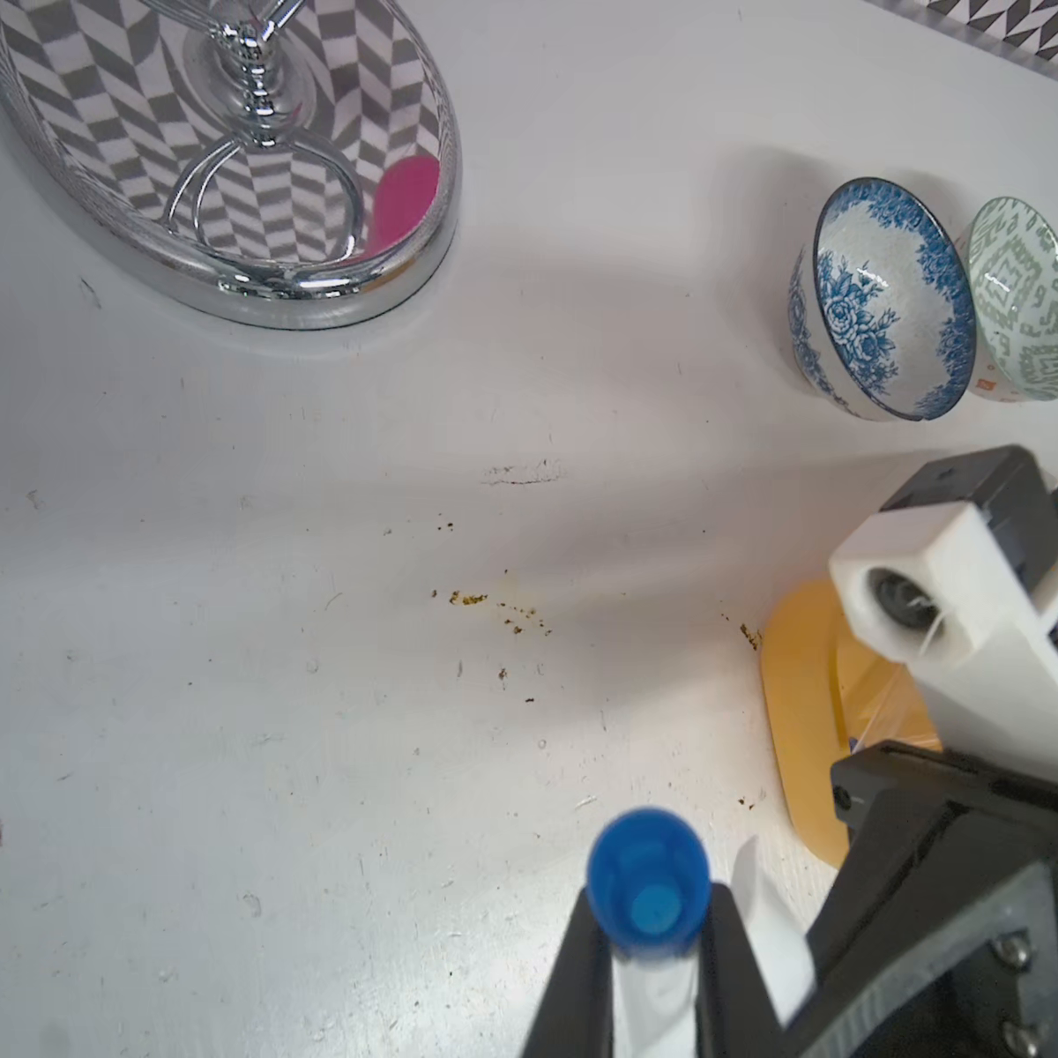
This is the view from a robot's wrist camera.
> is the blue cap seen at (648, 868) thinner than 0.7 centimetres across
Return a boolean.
false
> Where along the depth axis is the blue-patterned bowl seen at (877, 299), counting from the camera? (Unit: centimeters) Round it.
37 centimetres
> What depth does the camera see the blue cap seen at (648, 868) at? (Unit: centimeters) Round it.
8 centimetres
